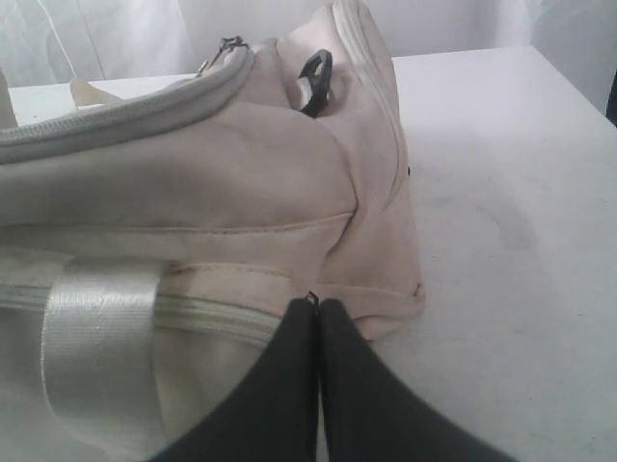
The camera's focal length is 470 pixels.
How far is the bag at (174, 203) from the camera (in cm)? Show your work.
Real size ≈ 9.8 cm
Edge pixels: (132, 100), (242, 370)
Size in pixels = √((242 − 132)² + (370 − 100)²) = 292 px
Depth = focal length × real size / size in pixels = 470 × 9.8 / 292 = 15.8 cm
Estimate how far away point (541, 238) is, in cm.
36.7
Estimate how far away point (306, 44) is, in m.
0.293
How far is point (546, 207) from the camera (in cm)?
39.5
